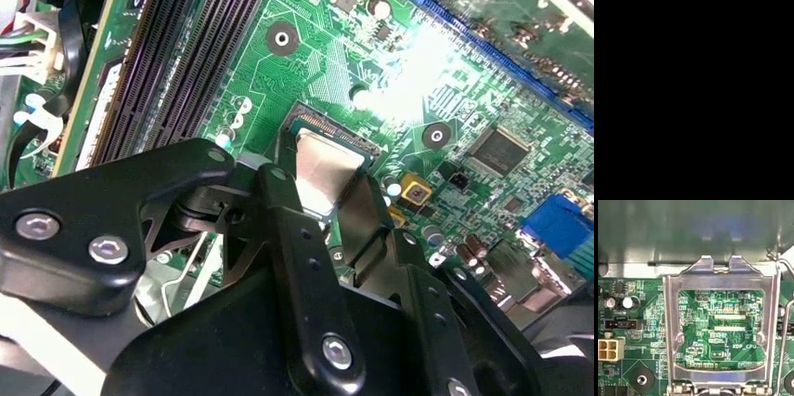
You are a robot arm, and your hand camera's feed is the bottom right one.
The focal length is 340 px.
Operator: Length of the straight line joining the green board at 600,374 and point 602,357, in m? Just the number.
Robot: 0.015
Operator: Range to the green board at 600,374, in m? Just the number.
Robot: 0.165
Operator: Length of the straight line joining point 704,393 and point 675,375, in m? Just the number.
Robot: 0.016
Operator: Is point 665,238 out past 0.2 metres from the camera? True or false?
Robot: false
